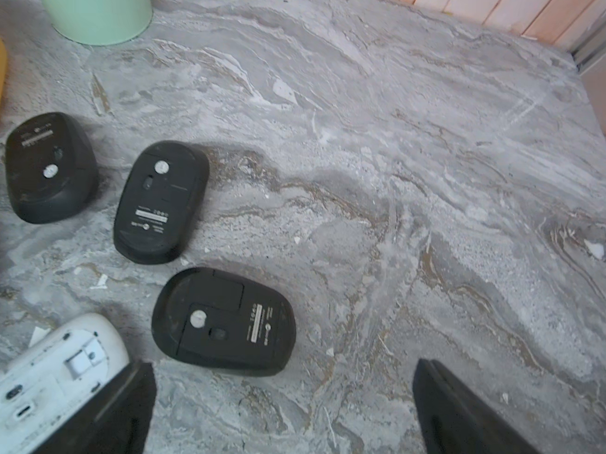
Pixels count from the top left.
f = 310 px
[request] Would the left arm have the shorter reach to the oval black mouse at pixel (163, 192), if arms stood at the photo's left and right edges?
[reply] yes
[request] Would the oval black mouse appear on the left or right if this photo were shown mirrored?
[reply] right
